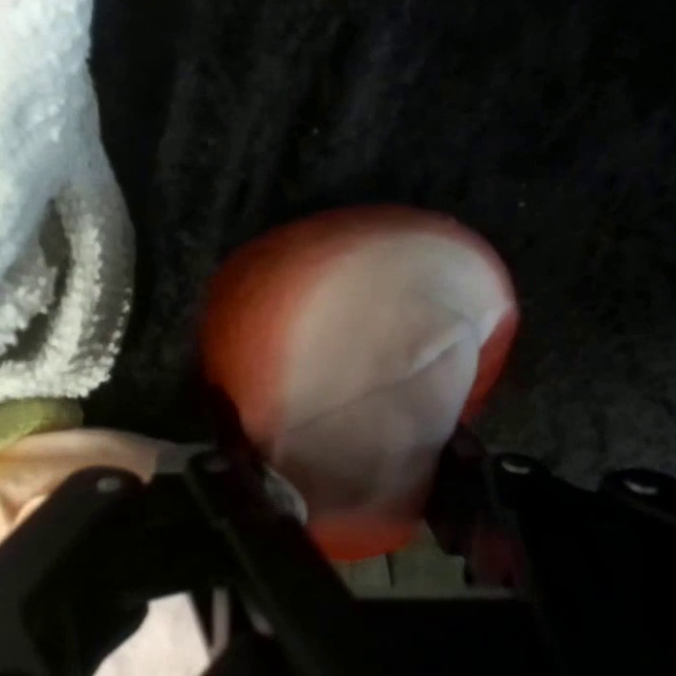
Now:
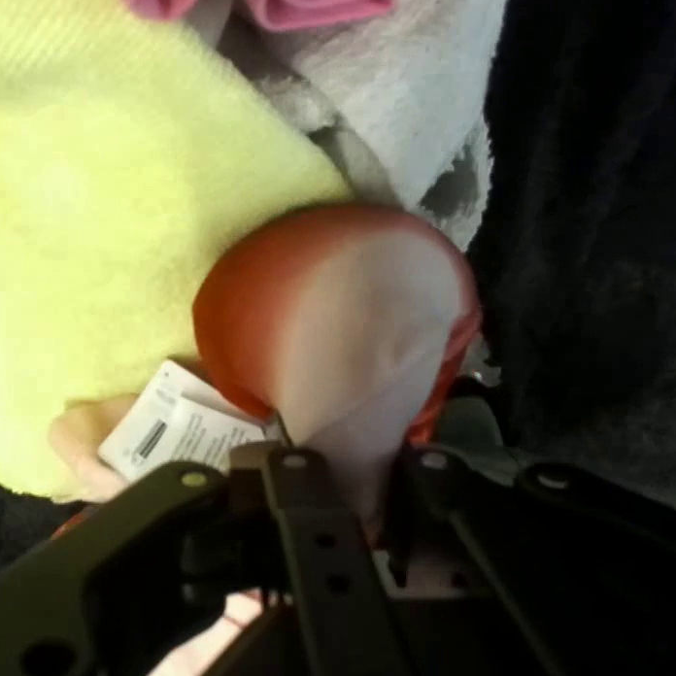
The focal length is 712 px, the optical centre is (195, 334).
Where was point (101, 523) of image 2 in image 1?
on the gripper
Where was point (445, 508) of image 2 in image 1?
on the gripper
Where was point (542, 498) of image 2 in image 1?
on the gripper
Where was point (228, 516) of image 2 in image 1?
on the gripper
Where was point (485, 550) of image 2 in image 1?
on the gripper
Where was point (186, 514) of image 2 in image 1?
on the gripper
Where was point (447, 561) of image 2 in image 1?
on the gripper
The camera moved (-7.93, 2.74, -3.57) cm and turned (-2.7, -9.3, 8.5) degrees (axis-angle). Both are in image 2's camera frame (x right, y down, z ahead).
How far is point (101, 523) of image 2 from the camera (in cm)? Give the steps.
Same point in image 1: it moves with the camera, so can't triangulate
Depth ~ 10.7 cm
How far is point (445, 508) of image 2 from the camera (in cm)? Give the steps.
Same point in image 1: it moves with the camera, so can't triangulate
Depth ~ 11.1 cm
